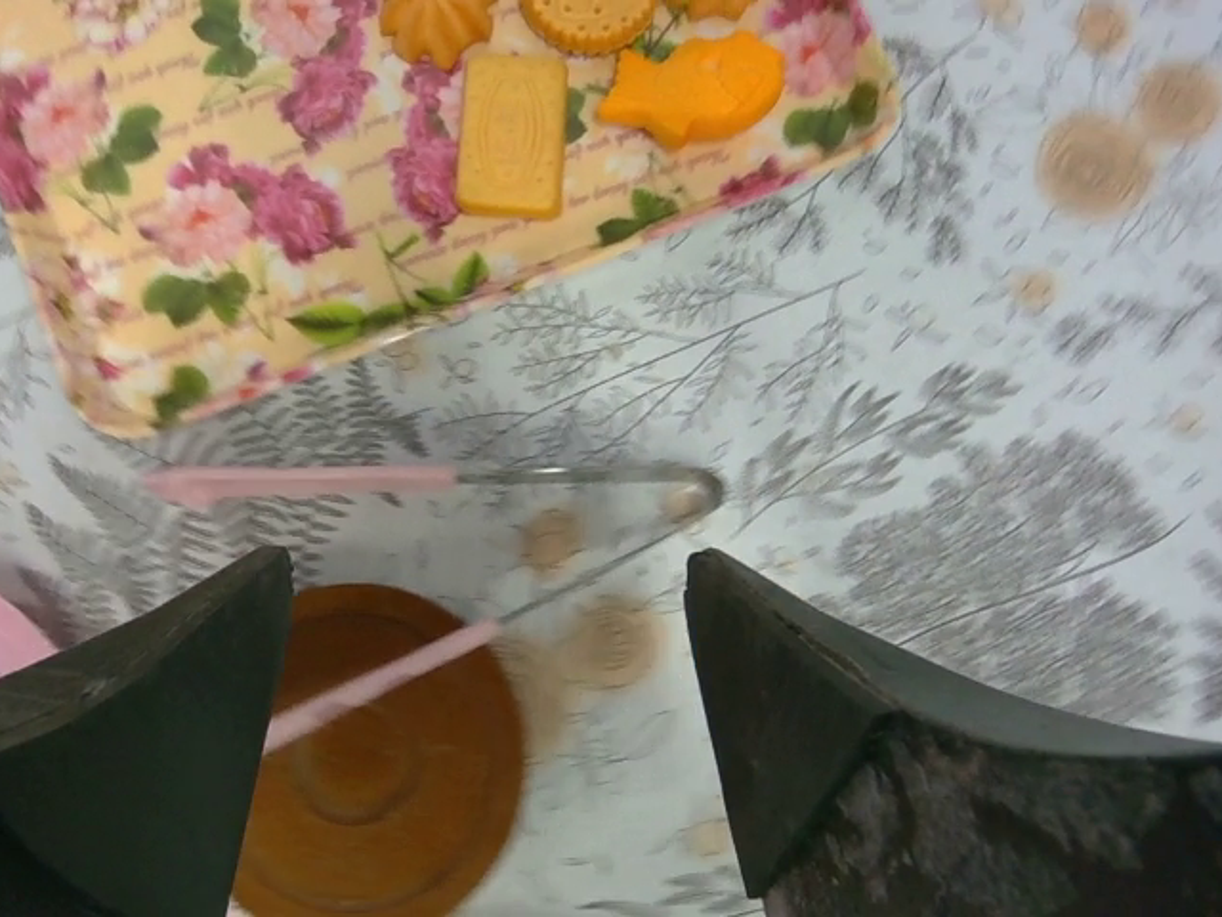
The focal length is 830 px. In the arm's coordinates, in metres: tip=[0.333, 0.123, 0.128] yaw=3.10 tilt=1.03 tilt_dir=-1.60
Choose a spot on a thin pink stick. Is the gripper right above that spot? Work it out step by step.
Thin pink stick: at (361, 688)
Where the gripper would land: (500, 581)
Offset right in the picture ~ -0.044 m
Offset up in the picture ~ -0.033 m
Picture right, in the arm's axes = (cos(yaw), sin(yaw)) = (cos(3.10), sin(3.10)) = (-0.999, 0.042)
Picture up, in the arm's axes = (-sin(yaw), cos(yaw)) = (-0.042, -0.999)
Move = offset right * picture right + offset up * picture up = -0.044 * (-0.999, 0.042) + (-0.033) * (-0.042, -0.999) = (0.045, 0.031) m
New position = tip + move = (0.333, 0.123) + (0.045, 0.031) = (0.378, 0.154) m
Length of the move = sqrt(0.045**2 + 0.031**2) = 0.055 m
Lined up (within 0.02 m)? 0.055 >= 0.02, so no
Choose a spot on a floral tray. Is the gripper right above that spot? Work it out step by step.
Floral tray: at (216, 134)
Where the gripper would land: (500, 581)
Offset right in the picture ~ -0.099 m
Offset up in the picture ~ 0.155 m
Picture right, in the arm's axes = (cos(yaw), sin(yaw)) = (cos(3.10), sin(3.10)) = (-0.999, 0.042)
Picture up, in the arm's axes = (-sin(yaw), cos(yaw)) = (-0.042, -0.999)
Move = offset right * picture right + offset up * picture up = -0.099 * (-0.999, 0.042) + 0.155 * (-0.042, -0.999) = (0.092, -0.159) m
New position = tip + move = (0.333, 0.123) + (0.092, -0.159) = (0.425, -0.036) m
Length of the move = sqrt(0.092**2 + (-0.159)**2) = 0.184 m
Lined up (within 0.02 m)? 0.184 >= 0.02, so no
